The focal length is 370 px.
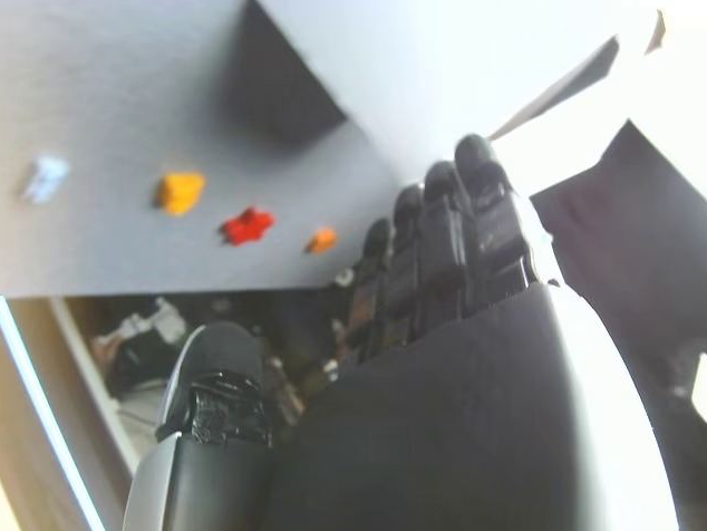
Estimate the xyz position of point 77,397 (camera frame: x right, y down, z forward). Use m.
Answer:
(-0.409, 0.197, 0.557)

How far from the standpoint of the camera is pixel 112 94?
248 mm

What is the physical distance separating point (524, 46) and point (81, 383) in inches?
27.52

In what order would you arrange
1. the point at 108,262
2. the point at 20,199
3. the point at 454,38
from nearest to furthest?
the point at 454,38 < the point at 20,199 < the point at 108,262

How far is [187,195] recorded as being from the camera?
345 millimetres

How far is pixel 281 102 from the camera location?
1.088 feet

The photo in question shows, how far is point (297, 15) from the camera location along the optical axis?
222 millimetres

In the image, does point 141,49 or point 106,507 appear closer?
point 141,49

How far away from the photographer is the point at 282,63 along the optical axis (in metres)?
0.298

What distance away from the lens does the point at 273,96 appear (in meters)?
0.322

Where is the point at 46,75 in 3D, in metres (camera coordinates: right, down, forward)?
(-0.172, -0.107, 0.217)

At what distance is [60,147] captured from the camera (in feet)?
0.851

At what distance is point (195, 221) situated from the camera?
416mm

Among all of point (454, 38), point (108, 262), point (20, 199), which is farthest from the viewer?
point (108, 262)

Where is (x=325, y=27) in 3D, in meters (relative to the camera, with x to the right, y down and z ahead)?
(-0.016, -0.134, 0.214)

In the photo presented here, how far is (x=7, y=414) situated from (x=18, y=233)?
1.080 ft

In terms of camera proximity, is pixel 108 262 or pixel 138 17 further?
pixel 108 262

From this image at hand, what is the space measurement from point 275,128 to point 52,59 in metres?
0.174

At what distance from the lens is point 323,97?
1.167ft

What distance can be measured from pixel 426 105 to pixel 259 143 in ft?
0.717

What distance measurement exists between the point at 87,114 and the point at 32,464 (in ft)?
1.528

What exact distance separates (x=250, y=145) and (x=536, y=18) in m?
0.264

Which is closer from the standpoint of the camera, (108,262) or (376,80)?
(376,80)
